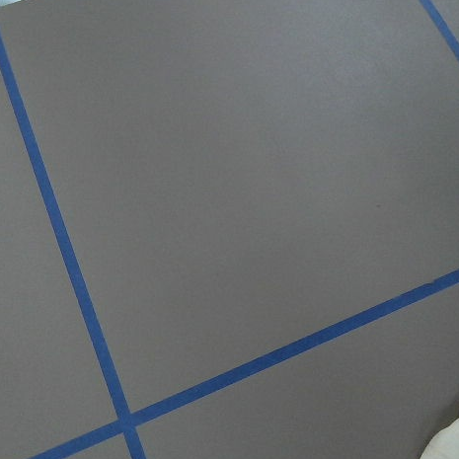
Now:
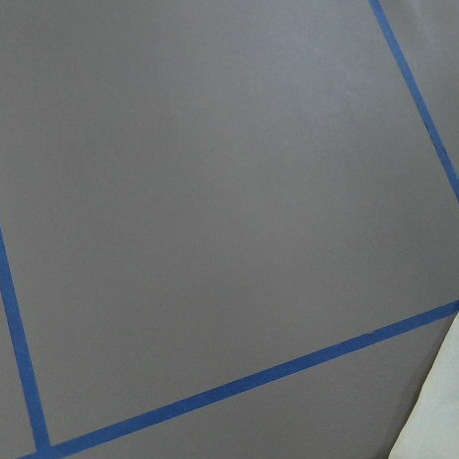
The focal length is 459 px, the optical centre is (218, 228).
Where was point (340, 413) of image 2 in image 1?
[408, 363]
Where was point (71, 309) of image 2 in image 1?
[135, 286]
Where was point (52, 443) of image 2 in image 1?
[131, 411]
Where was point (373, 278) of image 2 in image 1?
[428, 228]
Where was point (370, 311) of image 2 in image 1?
[428, 261]
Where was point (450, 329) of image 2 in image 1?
out of view
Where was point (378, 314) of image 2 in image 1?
[437, 263]
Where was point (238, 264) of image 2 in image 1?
[288, 228]
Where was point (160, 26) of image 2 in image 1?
[187, 13]
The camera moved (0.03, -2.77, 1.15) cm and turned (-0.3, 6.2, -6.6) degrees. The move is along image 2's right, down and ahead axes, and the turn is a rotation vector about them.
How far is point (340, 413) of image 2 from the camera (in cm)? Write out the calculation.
Same point in image 1: (408, 363)
Lens distortion: small
Corrected for the turn = (408, 363) rotated by (0.3, -6.2, 6.6) degrees = (336, 373)
Disparity in y = 373 − 413 = -40 px
Pixels from centre = 373 − 228 = 145 px
Depth = (focal length × move down − pixels from centre × move ahead) / disparity = (459 × (-2.77) − 145 × 1.15) / (-40) = (-1271.43 − 166.75) / (-40) = -1438.18 / (-40) = 36.0 cm
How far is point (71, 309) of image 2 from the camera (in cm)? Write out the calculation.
Same point in image 1: (135, 286)
Lens distortion: small
Corrected for the turn = (135, 286) rotated by (0.3, -6.2, 6.6) degrees = (76, 272)
Disparity in y = 272 − 309 = -37 px
Pixels from centre = 272 − 228 = 44 px
Depth = (focal length × move down − pixels from centre × move ahead) / disparity = (459 × (-2.77) − 44 × 1.15) / (-37) = (-1271.43 − 50.6) / (-37) = -1322.03 / (-37) = 35.7 cm
